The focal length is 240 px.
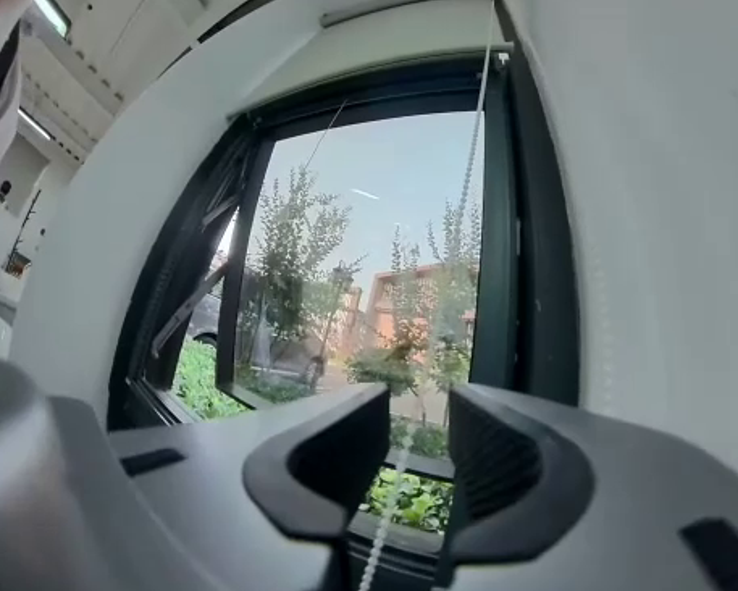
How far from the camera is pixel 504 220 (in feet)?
0.744

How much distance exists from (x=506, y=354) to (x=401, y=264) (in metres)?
0.298

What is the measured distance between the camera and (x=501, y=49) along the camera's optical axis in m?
0.264

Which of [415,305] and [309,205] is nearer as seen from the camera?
[415,305]

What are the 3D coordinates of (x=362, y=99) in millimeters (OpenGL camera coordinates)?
(-32, 418, -432)

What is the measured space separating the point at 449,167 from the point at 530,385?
0.431m

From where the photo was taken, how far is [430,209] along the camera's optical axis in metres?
0.442

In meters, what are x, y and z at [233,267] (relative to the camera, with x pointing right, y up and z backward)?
(-0.377, 0.070, -0.654)

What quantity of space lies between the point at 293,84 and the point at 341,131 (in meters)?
0.170

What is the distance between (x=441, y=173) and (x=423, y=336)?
0.325m

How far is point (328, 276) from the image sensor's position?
21.10 inches

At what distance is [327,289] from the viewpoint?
535 millimetres

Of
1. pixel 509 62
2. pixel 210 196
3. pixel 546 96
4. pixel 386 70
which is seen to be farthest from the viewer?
pixel 210 196

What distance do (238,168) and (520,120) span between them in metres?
0.701

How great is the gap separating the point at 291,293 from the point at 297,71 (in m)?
0.575

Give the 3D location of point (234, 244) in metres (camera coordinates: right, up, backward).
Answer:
(-0.378, 0.132, -0.654)

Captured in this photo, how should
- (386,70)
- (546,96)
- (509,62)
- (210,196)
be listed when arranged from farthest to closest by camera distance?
(210,196) → (386,70) → (509,62) → (546,96)

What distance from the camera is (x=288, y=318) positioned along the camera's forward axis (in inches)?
22.82

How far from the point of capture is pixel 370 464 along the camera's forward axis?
0.090 m

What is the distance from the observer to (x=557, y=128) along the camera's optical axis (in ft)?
0.565

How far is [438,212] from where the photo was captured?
43.4 cm

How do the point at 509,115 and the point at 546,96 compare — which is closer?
the point at 546,96

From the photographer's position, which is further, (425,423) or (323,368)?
(323,368)
